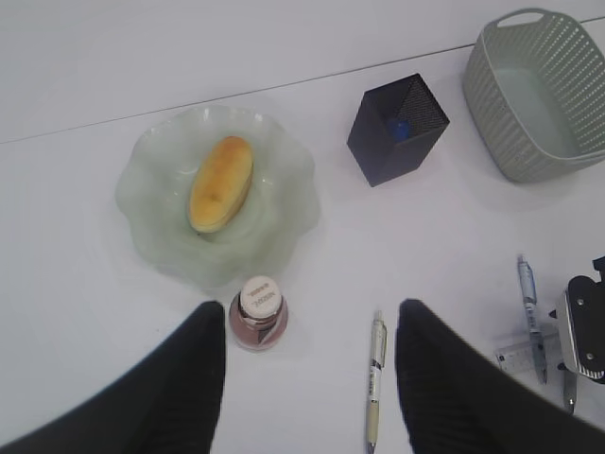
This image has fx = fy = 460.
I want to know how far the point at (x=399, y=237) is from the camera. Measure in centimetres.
About 57 centimetres
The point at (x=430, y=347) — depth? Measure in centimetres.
About 9 centimetres
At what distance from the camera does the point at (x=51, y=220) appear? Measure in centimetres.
About 53 centimetres
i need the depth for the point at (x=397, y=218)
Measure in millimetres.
About 576 millimetres
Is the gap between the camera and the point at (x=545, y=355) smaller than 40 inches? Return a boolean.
True
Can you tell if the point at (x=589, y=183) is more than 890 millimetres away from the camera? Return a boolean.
False
